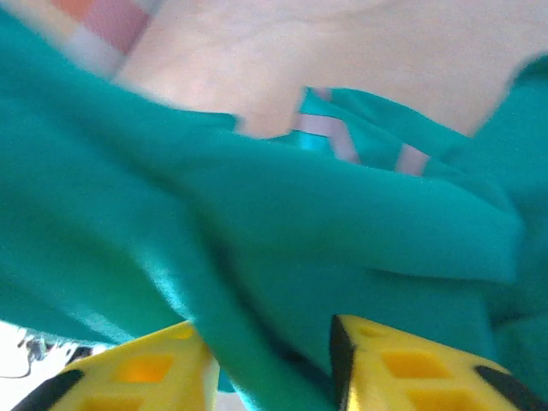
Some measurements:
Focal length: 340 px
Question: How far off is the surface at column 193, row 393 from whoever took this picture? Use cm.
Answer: 6.9 centimetres

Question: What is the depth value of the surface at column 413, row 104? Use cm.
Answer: 23.8 centimetres

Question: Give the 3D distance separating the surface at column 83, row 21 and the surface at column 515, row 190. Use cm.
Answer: 67.6 centimetres

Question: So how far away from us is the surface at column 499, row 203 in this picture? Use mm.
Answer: 145 millimetres

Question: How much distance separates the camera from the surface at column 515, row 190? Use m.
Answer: 0.149 metres

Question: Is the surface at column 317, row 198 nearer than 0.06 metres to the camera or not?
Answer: no

